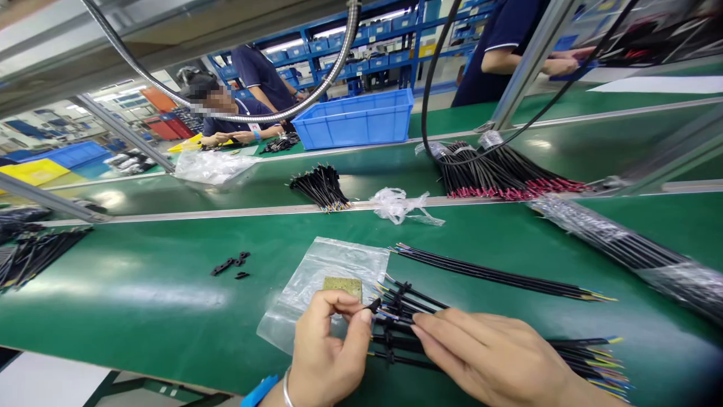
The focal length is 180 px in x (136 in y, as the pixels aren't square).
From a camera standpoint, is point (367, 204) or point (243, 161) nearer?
point (367, 204)

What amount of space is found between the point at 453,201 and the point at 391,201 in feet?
0.472

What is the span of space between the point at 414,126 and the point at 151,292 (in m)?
1.734

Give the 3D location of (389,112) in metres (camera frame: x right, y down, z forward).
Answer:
(0.091, -0.423, 0.660)

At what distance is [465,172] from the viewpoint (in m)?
0.522

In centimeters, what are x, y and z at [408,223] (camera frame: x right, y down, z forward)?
(10.1, 6.0, 42.8)

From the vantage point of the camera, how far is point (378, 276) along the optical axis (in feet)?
1.087

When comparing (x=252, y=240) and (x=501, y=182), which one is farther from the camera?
(x=501, y=182)

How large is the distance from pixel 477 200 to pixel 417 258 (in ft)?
0.790

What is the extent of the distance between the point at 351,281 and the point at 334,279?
1.14 inches

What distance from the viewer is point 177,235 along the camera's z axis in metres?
0.417

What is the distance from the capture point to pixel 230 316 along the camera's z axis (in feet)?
0.888

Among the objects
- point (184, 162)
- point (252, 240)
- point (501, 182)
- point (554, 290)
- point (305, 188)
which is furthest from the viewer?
point (184, 162)

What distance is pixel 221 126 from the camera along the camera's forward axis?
0.958m

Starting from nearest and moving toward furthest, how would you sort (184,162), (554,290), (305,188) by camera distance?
(554,290) → (305,188) → (184,162)

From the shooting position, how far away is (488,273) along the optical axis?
330 mm

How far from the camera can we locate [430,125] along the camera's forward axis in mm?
1480

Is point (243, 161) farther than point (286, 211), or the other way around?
point (243, 161)

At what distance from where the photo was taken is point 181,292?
1.003 ft

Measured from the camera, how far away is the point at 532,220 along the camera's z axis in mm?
437

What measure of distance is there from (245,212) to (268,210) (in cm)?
7.6

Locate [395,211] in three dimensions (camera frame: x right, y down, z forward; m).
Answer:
(0.069, 0.023, 0.402)

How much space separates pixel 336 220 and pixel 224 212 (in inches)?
14.84
